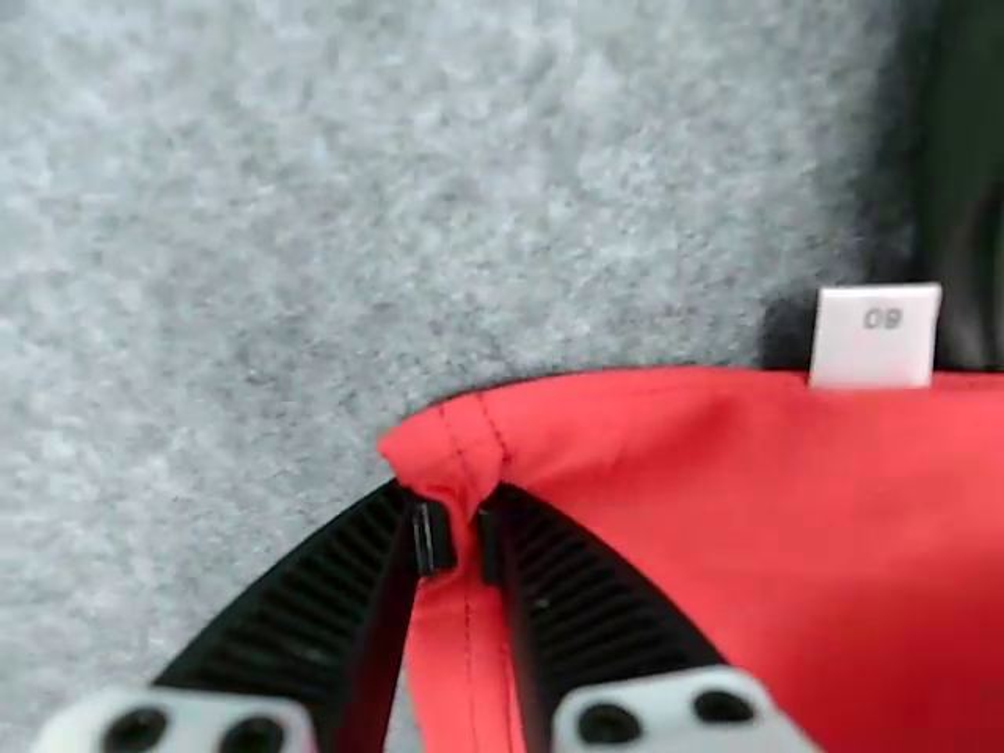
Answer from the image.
- the small white label at (x=877, y=334) width estimate: 0.6 inches
- distance camera to the small white label at (x=877, y=334): 4.0 inches
